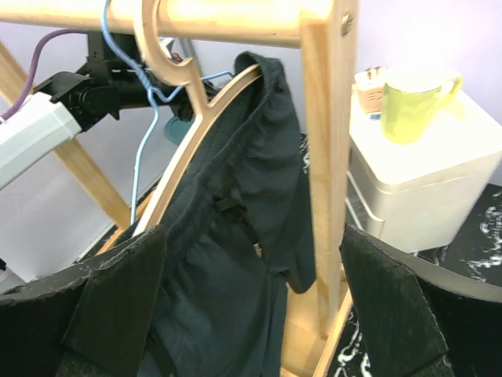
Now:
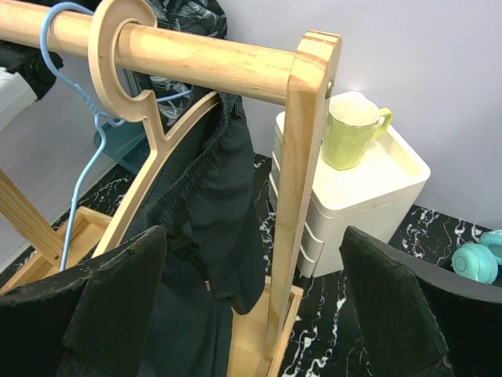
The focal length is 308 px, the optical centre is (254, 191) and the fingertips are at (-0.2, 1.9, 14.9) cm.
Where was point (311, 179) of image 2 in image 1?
[340, 128]
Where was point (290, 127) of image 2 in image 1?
[308, 67]
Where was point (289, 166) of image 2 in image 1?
[312, 110]
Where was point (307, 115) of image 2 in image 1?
[321, 50]
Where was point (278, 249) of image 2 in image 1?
[315, 206]
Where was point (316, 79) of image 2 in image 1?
[326, 9]
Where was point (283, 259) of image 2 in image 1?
[322, 217]
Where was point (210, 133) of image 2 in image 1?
[255, 107]
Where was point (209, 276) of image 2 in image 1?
[260, 244]
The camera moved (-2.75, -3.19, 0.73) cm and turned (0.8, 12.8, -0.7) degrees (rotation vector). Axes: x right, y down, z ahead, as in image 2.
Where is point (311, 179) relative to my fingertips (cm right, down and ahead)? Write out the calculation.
Match in image 1: (340, 128)
Lens distortion: small
Corrected for the turn = (340, 128) rotated by (-0.8, -12.8, 0.7) degrees = (270, 135)
Parallax in y = 135 - 179 = -44 px
Pixels from centre = 135 - 191 = -56 px
Depth = (focal length * move down - pixels from centre * move ahead) / parallax = (308 * (-3.19) - (-56) * 0.73) / (-44) = (-982.52 - (-40.88)) / (-44) = -941.64 / (-44) = 21.4 cm
Right of the camera = (x - centre x) * depth / focal length = (311 - 254) * 21.4 / 308 = 4.0 cm
Down from the camera = (y - centre y) * depth / focal length = (179 - 191) * 21.4 / 308 = -0.8 cm
From the fingertips = (right, down, depth) - fingertips = (4.0, -0.8, 21.4) - (-0.2, 1.9, 14.9) = (4.2, -2.7, 6.5) cm
Would the fingertips close on that exact spot? no
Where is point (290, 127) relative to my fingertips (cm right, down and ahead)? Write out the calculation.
Match in image 1: (308, 67)
Lens distortion: small
Corrected for the turn = (308, 67) rotated by (-0.8, -12.8, 0.7) degrees = (240, 74)
Parallax in y = 74 - 127 = -53 px
Pixels from centre = 74 - 191 = -117 px
Depth = (focal length * move down - pixels from centre * move ahead) / parallax = (308 * (-3.19) - (-117) * 0.73) / (-53) = (-982.52 - (-85.41)) / (-53) = -897.11 / (-53) = 16.9 cm
Right of the camera = (x - centre x) * depth / focal length = (290 - 254) * 16.9 / 308 = 2.0 cm
Down from the camera = (y - centre y) * depth / focal length = (127 - 191) * 16.9 / 308 = -3.5 cm
From the fingertips = (right, down, depth) - fingertips = (2.0, -3.5, 16.9) - (-0.2, 1.9, 14.9) = (2.2, -5.4, 2.0) cm
Would the fingertips close on that exact spot? no
